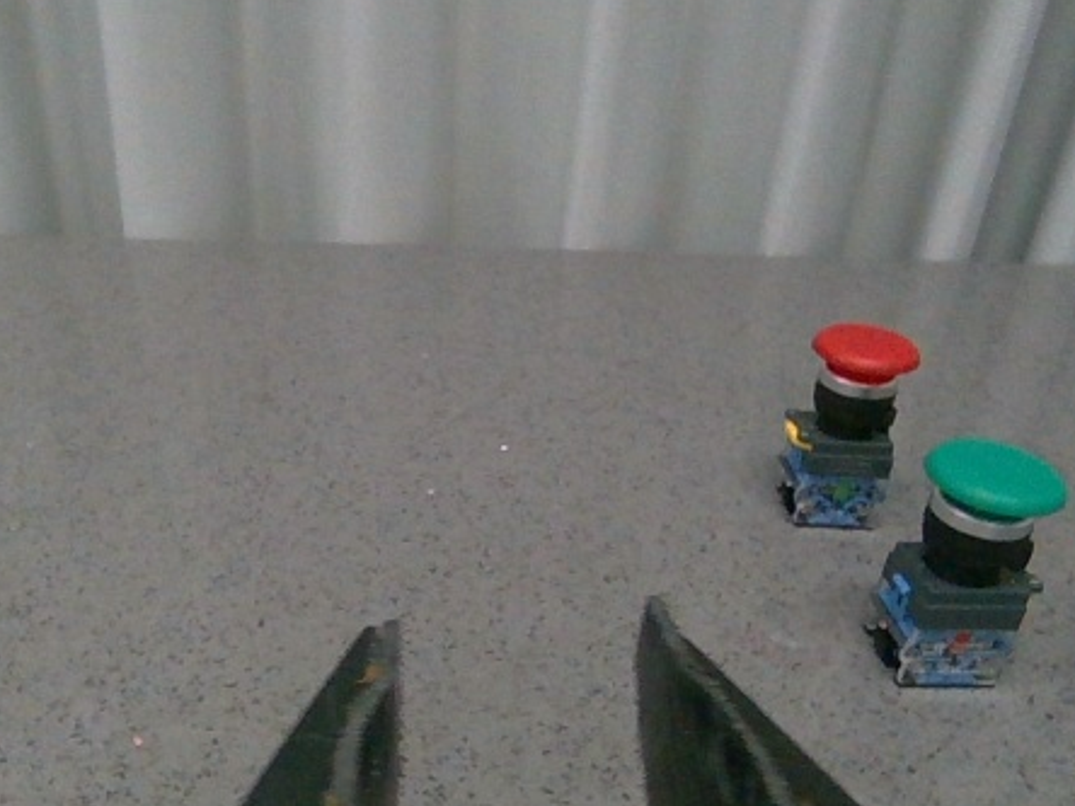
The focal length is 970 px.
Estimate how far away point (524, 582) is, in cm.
35.1
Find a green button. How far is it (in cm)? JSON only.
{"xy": [998, 480], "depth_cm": 27.3}
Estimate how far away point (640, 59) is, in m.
0.636
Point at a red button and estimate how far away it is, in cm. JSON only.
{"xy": [867, 354], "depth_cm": 34.9}
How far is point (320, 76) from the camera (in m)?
0.654
